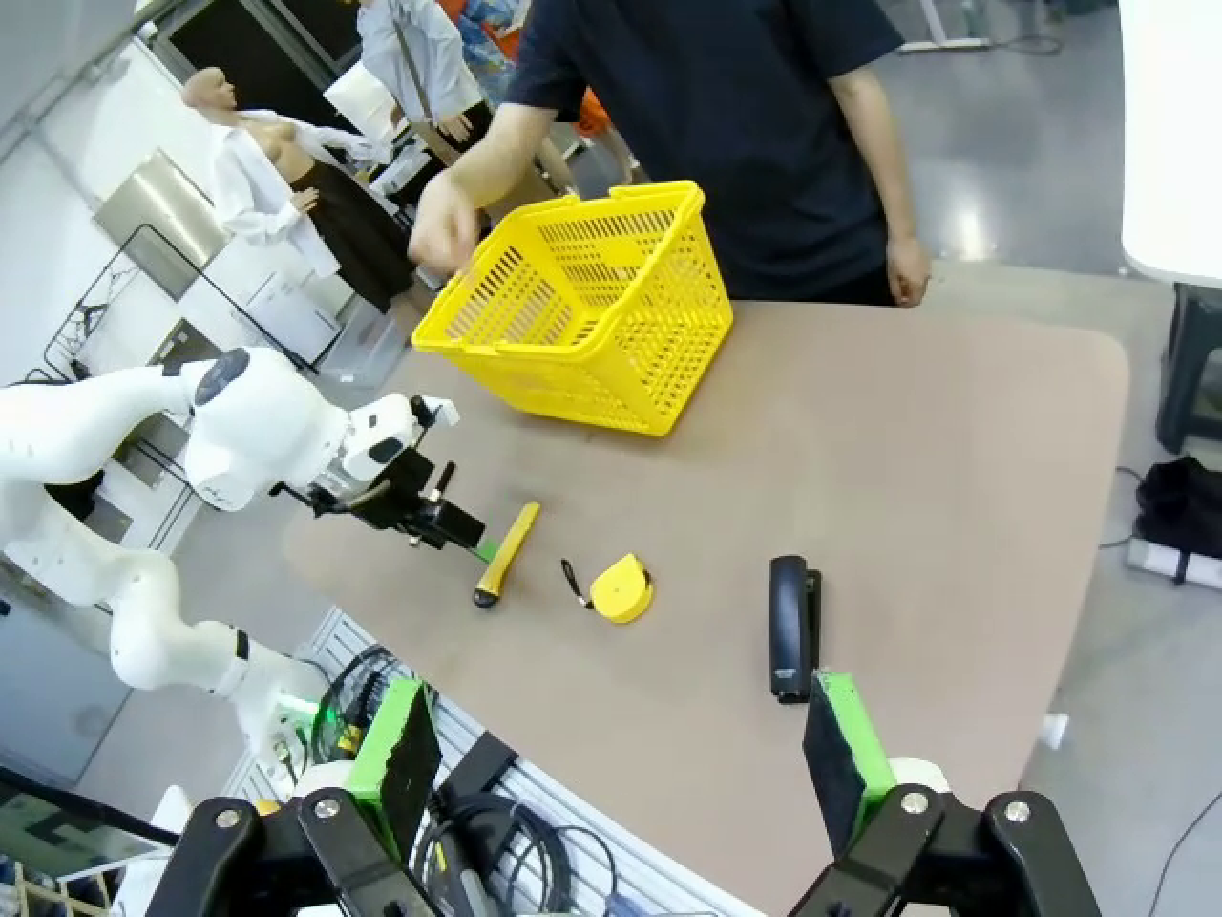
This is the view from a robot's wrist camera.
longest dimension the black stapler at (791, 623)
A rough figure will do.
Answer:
I'd say 0.12m.
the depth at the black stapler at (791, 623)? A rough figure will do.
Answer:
I'd say 0.53m.
